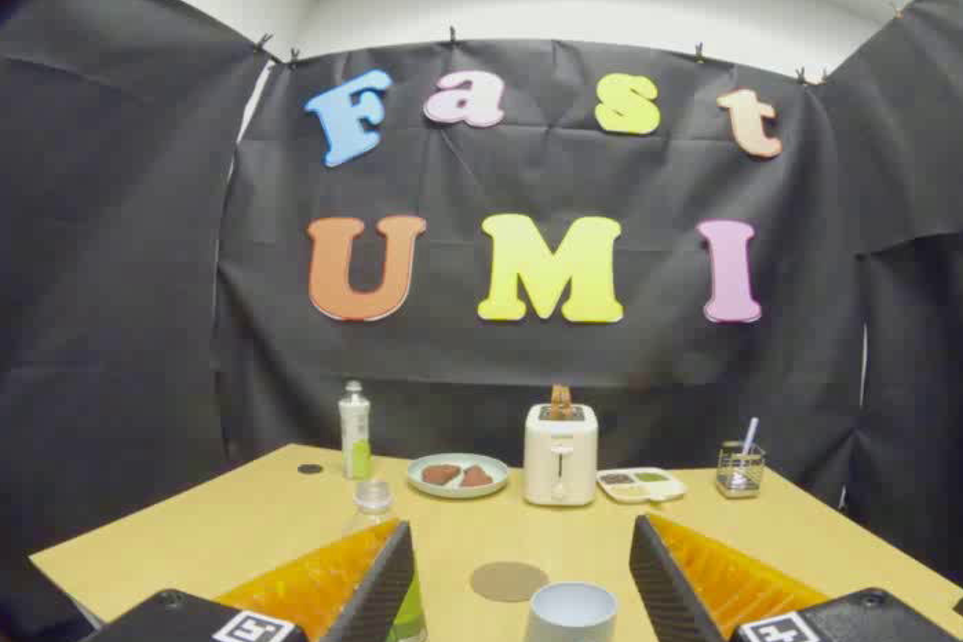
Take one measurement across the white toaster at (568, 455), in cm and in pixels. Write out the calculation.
Physical size ≈ 12.5 cm
Edges: (524, 455), (595, 455)
Size in the image = 595 − 524 = 71 px
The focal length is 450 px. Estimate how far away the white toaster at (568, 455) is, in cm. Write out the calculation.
Depth = focal length × physical size / size in the image = 450 × 12.5 / 71 = 79.2 cm
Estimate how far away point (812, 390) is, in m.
1.049
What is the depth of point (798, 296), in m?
1.057
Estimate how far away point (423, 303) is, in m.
1.085
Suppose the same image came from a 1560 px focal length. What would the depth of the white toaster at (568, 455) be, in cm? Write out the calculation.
Depth = focal length × physical size / size in the image = 1560 × 12.5 / 71 = 274.6 cm
